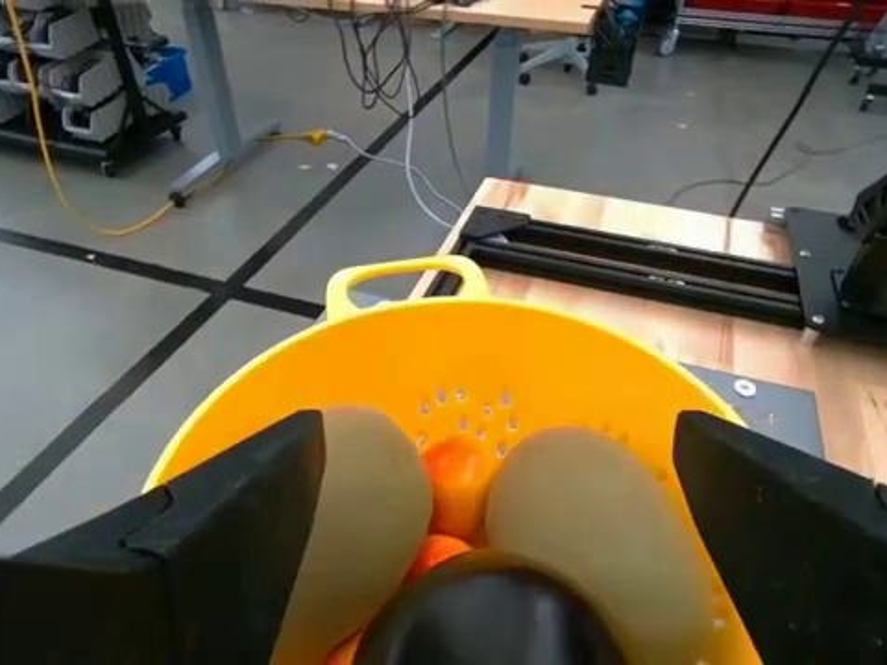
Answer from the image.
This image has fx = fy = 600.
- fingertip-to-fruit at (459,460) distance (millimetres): 78
